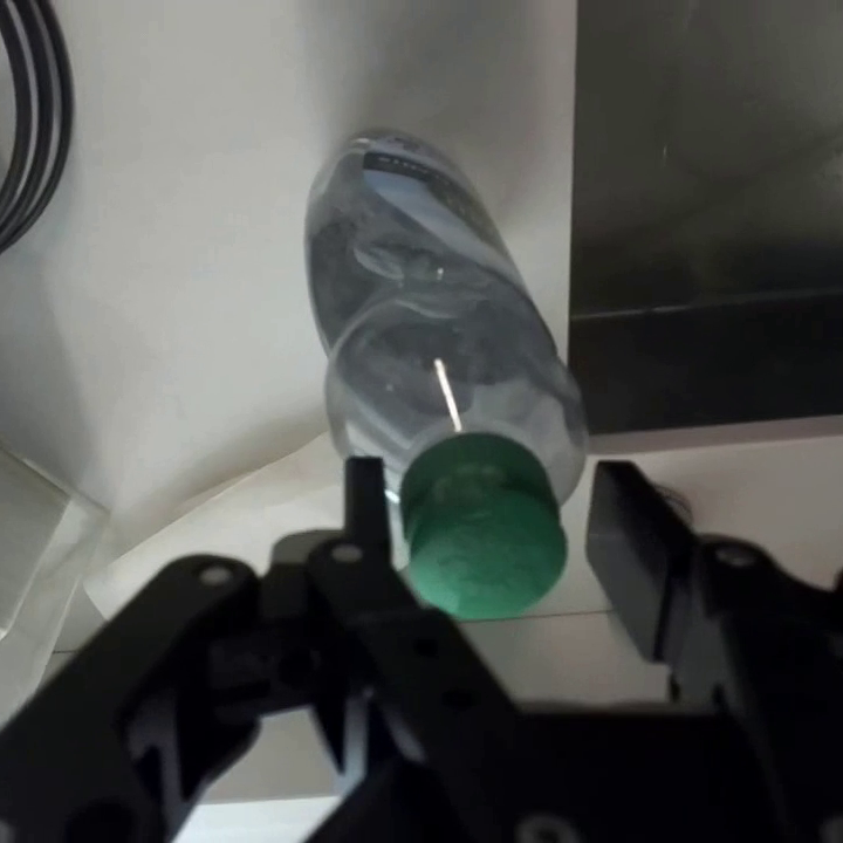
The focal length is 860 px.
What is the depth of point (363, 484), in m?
0.15
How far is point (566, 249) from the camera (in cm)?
35.3
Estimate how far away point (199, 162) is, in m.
0.34
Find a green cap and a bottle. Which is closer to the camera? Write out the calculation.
Green cap: pixel (480, 511), depth ≈ 14.7 cm
Bottle: pixel (453, 399), depth ≈ 17.5 cm
Comparison: 14.7 < 17.5
Answer: green cap
